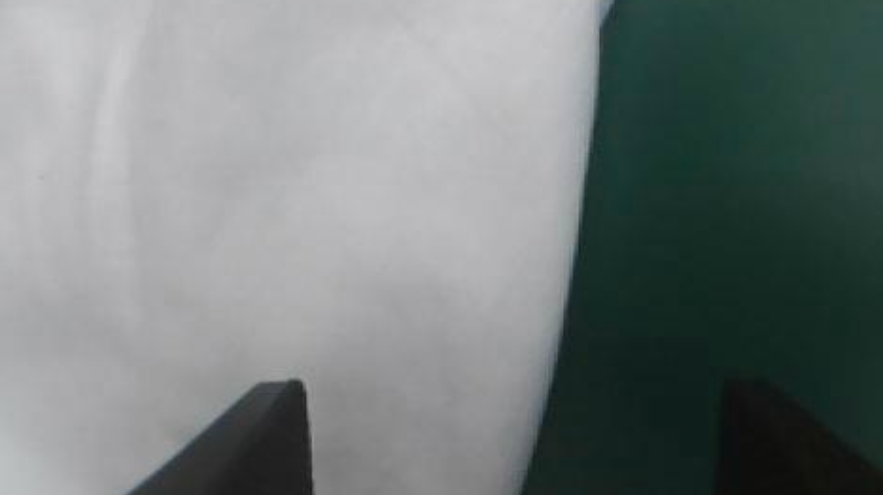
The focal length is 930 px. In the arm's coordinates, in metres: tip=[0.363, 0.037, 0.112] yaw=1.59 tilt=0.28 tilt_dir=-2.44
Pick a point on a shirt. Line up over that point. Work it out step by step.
Shirt: at (235, 170)
Where the gripper would land: (537, 370)
Gap right in the image ≈ -0.052 m
Gap up in the image ≈ 0.031 m
Image right, in the arm's axes = (cos(yaw), sin(yaw)) = (cos(1.59), sin(1.59)) = (-0.019, 1.000)
Image up, in the arm's axes = (-sin(yaw), cos(yaw)) = (-1.000, -0.019)
Move = gap right × image right + gap up × image up = -0.052 × (-0.019, 1.000) + 0.031 × (-1.000, -0.019) = (-0.030, -0.053) m
New position = tip + move = (0.363, 0.037) + (-0.030, -0.053) = (0.333, -0.016) m
Length of the move = √((-0.030)² + (-0.053)²) = 0.061 m
Lined up before moving (within 0.02 m)? 0.061 ≥ 0.02, so no
